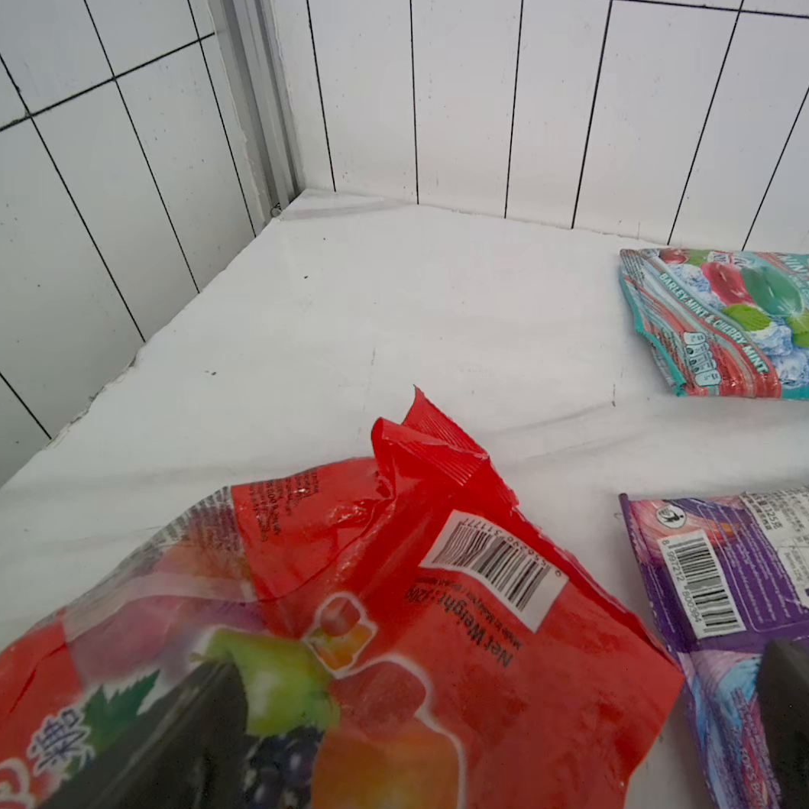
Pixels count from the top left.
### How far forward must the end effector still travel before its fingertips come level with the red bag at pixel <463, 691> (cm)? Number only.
1.9

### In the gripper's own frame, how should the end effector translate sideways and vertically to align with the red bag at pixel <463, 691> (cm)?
0.2 to the left, then 3.2 down

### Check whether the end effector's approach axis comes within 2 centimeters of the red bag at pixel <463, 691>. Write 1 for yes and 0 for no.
0

